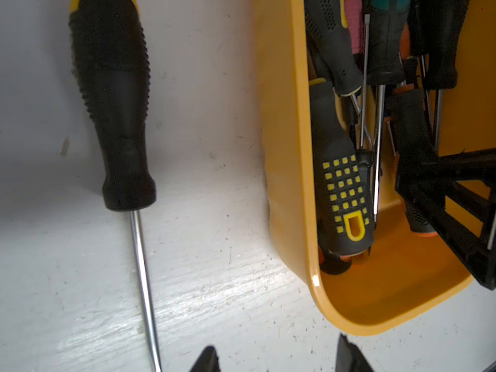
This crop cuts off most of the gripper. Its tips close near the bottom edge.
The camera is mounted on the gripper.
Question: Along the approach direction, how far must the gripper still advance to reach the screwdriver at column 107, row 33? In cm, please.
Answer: 6.9

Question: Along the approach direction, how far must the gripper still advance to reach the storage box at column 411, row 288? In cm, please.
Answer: 7.9

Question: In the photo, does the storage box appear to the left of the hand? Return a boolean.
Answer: false

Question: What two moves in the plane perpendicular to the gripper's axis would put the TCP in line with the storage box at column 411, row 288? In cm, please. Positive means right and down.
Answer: [8.4, 5.0]

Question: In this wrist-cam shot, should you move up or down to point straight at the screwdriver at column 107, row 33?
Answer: up

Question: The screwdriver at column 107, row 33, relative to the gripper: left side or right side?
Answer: left

